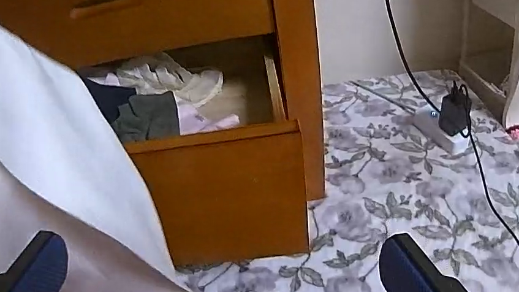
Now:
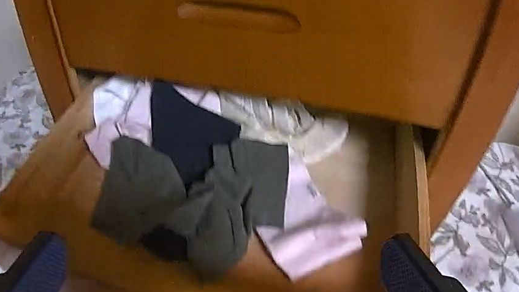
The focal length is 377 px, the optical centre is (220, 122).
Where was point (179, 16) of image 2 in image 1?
[72, 18]
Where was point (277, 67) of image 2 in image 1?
[141, 30]
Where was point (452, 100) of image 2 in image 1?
[268, 8]
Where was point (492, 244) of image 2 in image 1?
[409, 146]
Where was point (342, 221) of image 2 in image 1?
[219, 120]
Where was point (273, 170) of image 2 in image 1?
[165, 110]
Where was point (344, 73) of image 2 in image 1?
[185, 17]
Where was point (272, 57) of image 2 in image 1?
[136, 25]
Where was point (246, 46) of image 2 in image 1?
[117, 23]
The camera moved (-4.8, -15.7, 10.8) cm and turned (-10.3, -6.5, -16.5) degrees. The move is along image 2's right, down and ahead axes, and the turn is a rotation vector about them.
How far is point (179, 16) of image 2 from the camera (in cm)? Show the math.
Match in image 1: (72, 18)
Lens distortion: too large to triangulate
Depth by eye: about 30.5 cm
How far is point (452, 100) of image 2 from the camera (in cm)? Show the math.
Match in image 1: (268, 8)
Lens distortion: too large to triangulate
Depth by eye: about 27.2 cm
